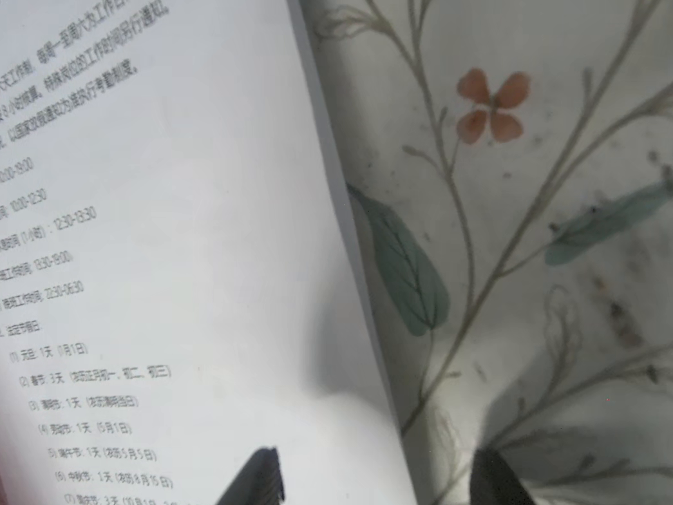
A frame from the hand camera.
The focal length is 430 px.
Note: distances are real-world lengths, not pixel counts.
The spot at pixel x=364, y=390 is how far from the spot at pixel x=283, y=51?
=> about 76 mm
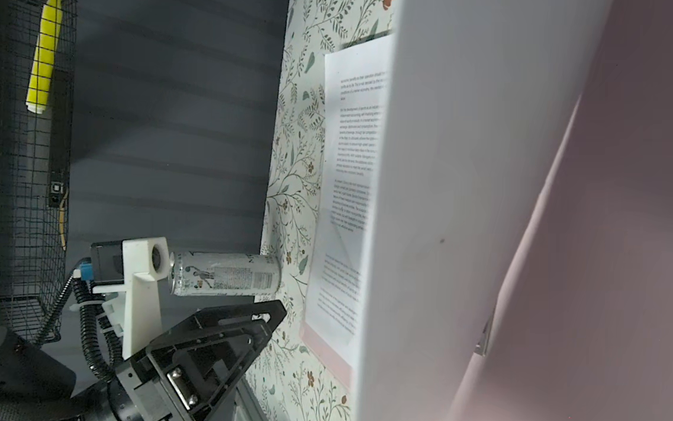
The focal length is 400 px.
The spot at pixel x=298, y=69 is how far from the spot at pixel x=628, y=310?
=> about 505 mm
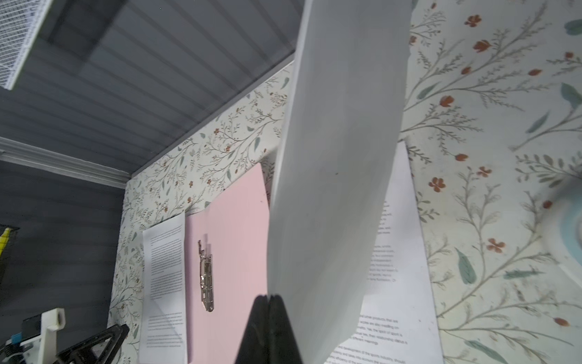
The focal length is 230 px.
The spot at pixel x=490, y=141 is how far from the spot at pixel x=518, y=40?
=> about 119 mm
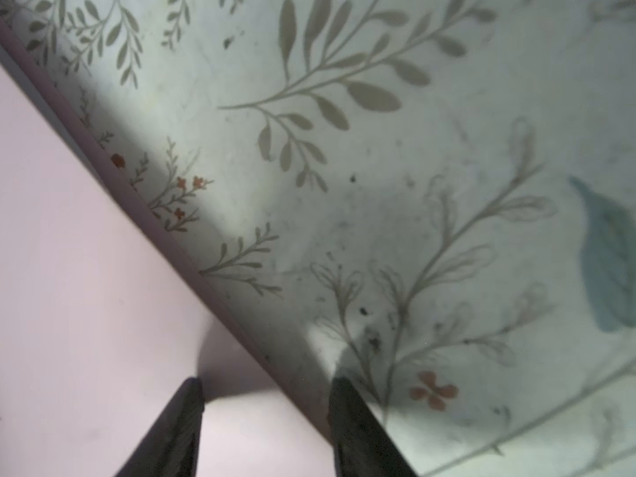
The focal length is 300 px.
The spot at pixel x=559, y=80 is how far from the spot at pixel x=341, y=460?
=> about 101 mm
